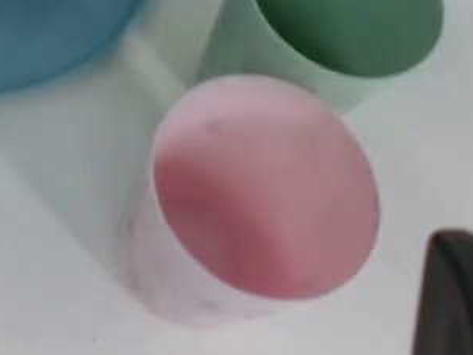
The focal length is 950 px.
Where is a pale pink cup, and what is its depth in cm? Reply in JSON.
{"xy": [252, 215], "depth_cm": 37.0}
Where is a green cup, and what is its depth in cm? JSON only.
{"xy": [332, 8], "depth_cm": 39.9}
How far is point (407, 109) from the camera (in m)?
0.435
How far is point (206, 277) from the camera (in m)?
0.281
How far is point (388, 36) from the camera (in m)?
0.373
